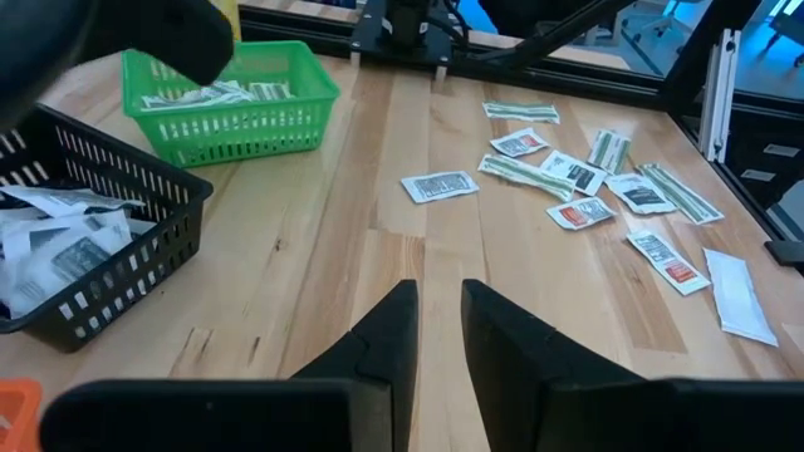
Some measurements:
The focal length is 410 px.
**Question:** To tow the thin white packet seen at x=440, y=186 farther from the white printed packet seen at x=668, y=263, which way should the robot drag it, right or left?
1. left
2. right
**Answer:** 1.

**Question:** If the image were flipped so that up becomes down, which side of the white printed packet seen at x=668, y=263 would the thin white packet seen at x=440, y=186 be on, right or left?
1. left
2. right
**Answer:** 1.

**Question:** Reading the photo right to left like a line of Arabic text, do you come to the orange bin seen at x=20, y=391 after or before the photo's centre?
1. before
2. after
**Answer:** 2.

